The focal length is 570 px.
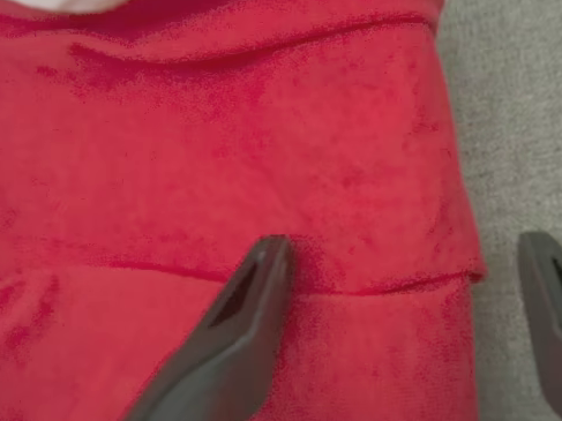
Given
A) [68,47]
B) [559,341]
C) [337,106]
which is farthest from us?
[68,47]

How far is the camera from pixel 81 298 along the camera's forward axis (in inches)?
4.97

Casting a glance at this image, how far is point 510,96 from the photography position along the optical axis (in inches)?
4.41

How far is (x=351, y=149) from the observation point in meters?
0.097

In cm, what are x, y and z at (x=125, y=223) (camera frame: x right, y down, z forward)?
(-3.1, 0.3, 12.5)

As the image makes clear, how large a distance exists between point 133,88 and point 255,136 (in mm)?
31

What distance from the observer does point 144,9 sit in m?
0.110

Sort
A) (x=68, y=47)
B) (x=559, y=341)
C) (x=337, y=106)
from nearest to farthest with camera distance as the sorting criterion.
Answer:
(x=559, y=341) < (x=337, y=106) < (x=68, y=47)

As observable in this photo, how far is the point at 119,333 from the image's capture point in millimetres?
121

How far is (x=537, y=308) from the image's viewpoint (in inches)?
3.34

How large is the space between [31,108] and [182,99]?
0.038 metres

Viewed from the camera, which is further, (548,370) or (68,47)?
(68,47)

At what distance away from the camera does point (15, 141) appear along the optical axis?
0.446ft

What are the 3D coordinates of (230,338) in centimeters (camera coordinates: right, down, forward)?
(-0.7, 1.8, 8.4)

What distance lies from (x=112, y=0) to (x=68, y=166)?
0.040 metres

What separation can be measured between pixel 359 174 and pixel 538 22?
5.6 centimetres

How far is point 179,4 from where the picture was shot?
106 millimetres

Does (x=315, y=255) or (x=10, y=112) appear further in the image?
(x=10, y=112)

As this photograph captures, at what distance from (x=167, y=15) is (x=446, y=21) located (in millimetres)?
60

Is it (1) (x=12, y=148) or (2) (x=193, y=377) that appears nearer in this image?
(2) (x=193, y=377)

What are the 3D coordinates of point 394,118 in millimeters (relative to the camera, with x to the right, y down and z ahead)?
(19, -15, 94)

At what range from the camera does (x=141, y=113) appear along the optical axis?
0.406 feet

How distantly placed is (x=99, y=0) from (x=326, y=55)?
1.67 inches
